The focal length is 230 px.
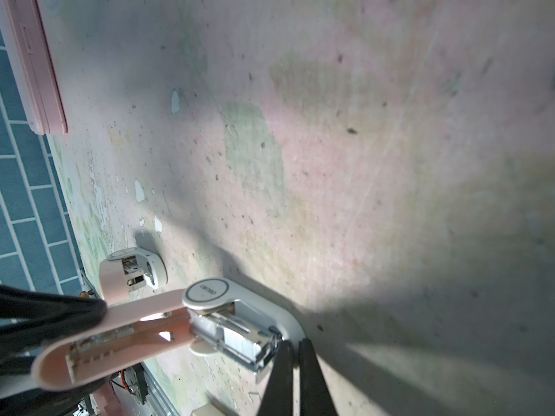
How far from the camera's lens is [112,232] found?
298 millimetres

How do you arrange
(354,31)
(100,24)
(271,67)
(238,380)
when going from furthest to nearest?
1. (100,24)
2. (238,380)
3. (271,67)
4. (354,31)

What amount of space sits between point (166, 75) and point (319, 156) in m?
0.106

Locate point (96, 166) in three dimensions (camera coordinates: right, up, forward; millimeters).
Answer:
(-203, 43, 281)

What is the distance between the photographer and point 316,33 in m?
0.070

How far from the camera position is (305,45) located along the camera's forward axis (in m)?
0.073

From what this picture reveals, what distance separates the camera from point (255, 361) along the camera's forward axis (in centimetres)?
9.1

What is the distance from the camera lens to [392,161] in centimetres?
6.2

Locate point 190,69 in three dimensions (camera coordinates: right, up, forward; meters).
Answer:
(-0.041, 0.062, 0.118)

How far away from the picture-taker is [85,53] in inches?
8.78

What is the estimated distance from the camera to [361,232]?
7.1 centimetres

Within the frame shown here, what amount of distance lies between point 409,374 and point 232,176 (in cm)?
9.7

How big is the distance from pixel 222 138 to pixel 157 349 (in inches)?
3.77

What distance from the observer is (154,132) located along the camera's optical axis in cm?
15.9

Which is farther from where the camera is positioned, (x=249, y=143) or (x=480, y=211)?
(x=249, y=143)

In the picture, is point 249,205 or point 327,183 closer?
point 327,183

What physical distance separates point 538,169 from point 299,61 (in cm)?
6.6

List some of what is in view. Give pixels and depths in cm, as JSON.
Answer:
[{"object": "raised pink lid", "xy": [116, 335], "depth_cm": 10.9}]
